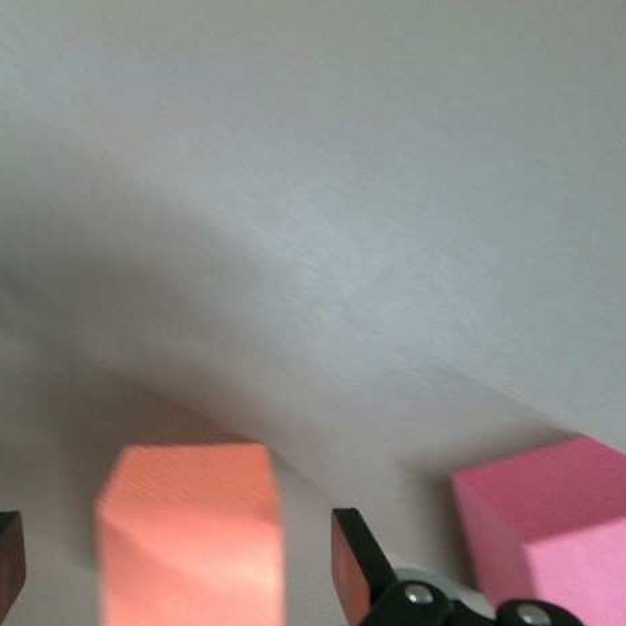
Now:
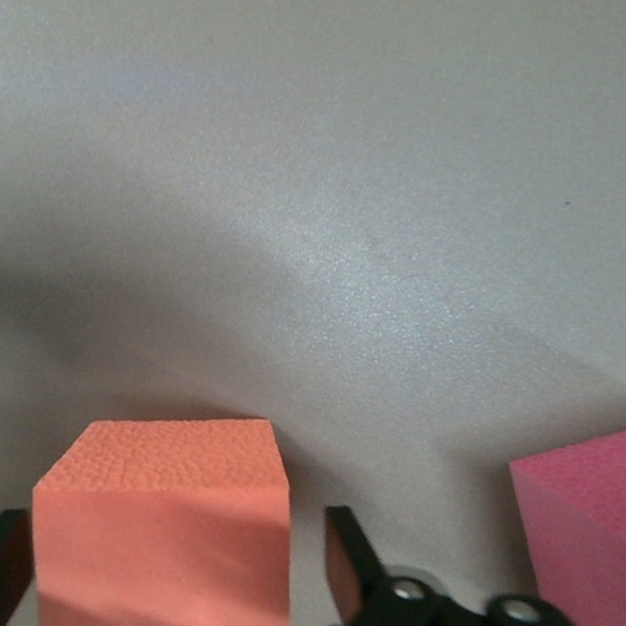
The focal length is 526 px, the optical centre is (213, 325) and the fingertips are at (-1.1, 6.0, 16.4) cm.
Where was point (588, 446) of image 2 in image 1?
[512, 461]
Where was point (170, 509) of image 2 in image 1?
[197, 527]
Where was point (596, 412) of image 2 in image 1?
[517, 434]
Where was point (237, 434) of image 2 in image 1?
[240, 458]
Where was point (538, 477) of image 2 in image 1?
[475, 487]
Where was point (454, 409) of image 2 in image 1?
[407, 430]
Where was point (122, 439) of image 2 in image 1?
[155, 464]
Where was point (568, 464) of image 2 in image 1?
[497, 476]
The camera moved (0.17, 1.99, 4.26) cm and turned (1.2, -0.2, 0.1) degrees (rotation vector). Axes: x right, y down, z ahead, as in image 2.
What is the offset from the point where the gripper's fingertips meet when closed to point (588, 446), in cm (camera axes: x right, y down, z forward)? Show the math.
Match in image 1: (512, 461)
Lens distortion: small
Without the rotation = (512, 461) rotated by (-1.2, 0.2, -0.1) degrees = (516, 473)
Parallax in x = 516 − 588 = -72 px
Pixels from centre = 516 − 213 = 303 px
Depth = (focal length × move right − pixels from centre × move ahead) ÷ parallax = (526 × 0.17 − 303 × 4.26) ÷ (-72) = (89.42 − 1290.78) ÷ (-72) = -1201.36 ÷ (-72) = 16.7 cm
Right of the camera ≈ 12.1 cm
Down from the camera ≈ 3.9 cm
Offset = (right, down, depth) − fingertips = (12.1, 3.9, 16.7) − (-1.1, 6.0, 16.4) = (13.2, -2.1, 0.3) cm
Between the fingers? no
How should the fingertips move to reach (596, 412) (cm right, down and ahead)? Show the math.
Match in image 1: (517, 434)
Lens distortion: small
Without the rotation = (517, 434) rotated by (-1.2, 0.2, -0.1) degrees = (521, 445)
Parallax in x = 521 − 596 = -75 px
Pixels from centre = 521 − 213 = 308 px
Depth = (focal length × move right − pixels from centre × move ahead) ÷ parallax = (526 × 0.17 − 308 × 4.26) ÷ (-75) = (89.42 − 1312.08) ÷ (-75) = -1222.66 ÷ (-75) = 16.3 cm
Right of the camera = (x − centre x) × depth ÷ focal length = (596 − 213) × 16.3 ÷ 526 = 11.9 cm
Down from the camera = (y − centre y) × depth ÷ focal length = (412 − 325) × 16.3 ÷ 526 = 2.7 cm
Offset = (right, down, depth) − fingertips = (11.9, 2.7, 16.3) − (-1.1, 6.0, 16.4) = (13.0, -3.3, -0.1) cm
Between the fingers? no
